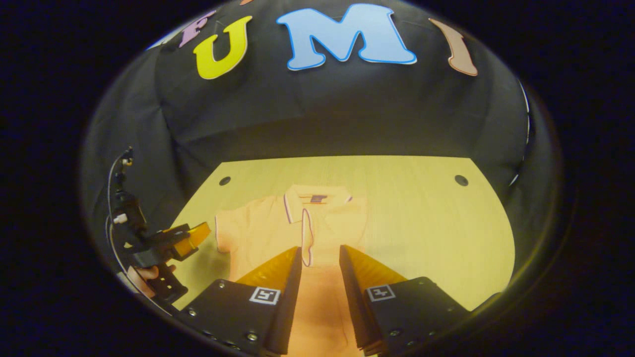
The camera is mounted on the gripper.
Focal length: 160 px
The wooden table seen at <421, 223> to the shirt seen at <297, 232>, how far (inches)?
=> Roughly 10.9in in a straight line.
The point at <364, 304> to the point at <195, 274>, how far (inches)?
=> Roughly 16.3in in a straight line.
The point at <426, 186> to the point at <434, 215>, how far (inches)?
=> Roughly 4.5in in a straight line.
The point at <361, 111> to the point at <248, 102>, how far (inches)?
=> Roughly 13.4in in a straight line.
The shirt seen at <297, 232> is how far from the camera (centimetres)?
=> The shirt seen at <297, 232> sits about 34.5cm away.
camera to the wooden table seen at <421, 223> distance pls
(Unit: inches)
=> Roughly 11.7in from the viewpoint.
